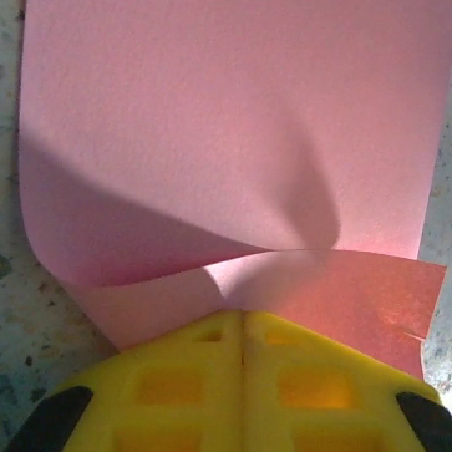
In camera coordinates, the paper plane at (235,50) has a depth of 8.6 cm.
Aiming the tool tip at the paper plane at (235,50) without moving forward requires 0.1 cm to the left and 5.1 cm up.
